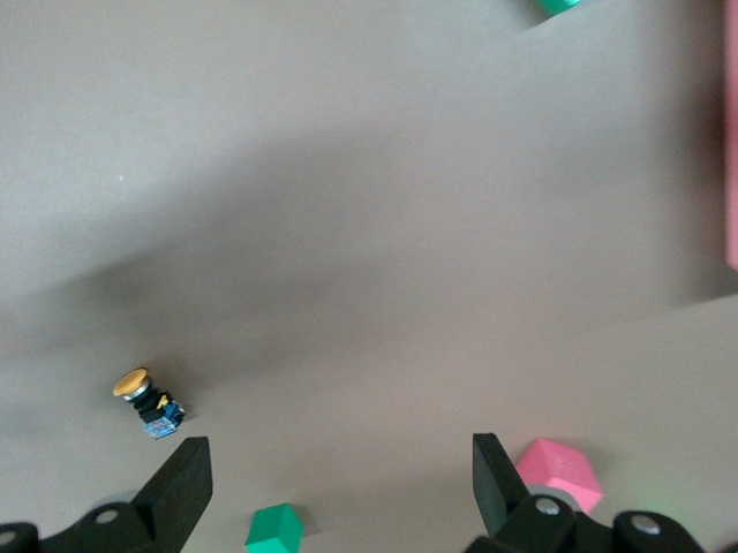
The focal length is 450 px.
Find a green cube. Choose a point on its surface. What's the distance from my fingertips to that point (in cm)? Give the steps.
Where the fingertips would meet: pixel (342, 440), depth ~ 16.4 cm
Green cube: pixel (275, 532), depth ~ 54.9 cm
Forward = object depth - fingertip depth = 54.9 - 16.4 = 38.5 cm
Right of the fingertips ~ -10.9 cm
Down from the fingertips ~ 25.6 cm
Distance = sqrt(forward**2 + right**2 + down**2) = sqrt(38.5**2 + (-10.9)**2 + 25.6**2) = 47.5 cm
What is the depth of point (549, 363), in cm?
47.0
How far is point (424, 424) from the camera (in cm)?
51.3
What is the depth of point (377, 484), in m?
0.557
